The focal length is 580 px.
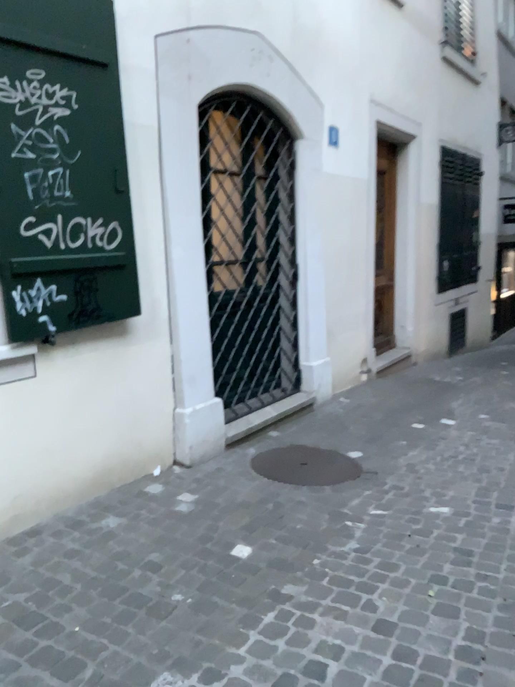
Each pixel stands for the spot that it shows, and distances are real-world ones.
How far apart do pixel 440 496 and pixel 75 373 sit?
2.10 metres

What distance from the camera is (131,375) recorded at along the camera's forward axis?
3330 mm

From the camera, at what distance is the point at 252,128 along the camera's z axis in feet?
14.4

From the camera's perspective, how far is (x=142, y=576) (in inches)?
93.5

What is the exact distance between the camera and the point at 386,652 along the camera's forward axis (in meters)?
1.92

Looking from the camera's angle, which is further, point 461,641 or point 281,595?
point 281,595

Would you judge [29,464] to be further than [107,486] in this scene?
No

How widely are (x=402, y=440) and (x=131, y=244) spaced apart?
7.94 feet

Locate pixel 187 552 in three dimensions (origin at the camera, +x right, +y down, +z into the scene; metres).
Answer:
(-0.31, 0.97, 2.57)

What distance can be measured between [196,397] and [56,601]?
1.66 meters

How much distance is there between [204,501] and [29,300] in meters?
1.39

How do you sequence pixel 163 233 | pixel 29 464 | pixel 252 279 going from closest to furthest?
pixel 29 464
pixel 163 233
pixel 252 279

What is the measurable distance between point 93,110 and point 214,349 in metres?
1.83

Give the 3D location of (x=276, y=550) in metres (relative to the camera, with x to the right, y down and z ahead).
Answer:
(0.09, 0.97, 2.61)

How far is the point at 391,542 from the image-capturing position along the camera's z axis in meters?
2.68

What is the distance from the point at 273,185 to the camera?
4.76 metres

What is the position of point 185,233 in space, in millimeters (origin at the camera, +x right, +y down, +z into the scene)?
(-443, -636, 3574)

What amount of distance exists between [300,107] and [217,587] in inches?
147

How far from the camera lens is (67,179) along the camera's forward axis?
2.77 m

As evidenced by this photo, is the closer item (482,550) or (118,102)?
(482,550)

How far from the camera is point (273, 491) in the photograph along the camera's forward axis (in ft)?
10.8

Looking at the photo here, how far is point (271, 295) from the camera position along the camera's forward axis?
4727 millimetres

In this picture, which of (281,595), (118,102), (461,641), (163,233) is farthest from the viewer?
(163,233)
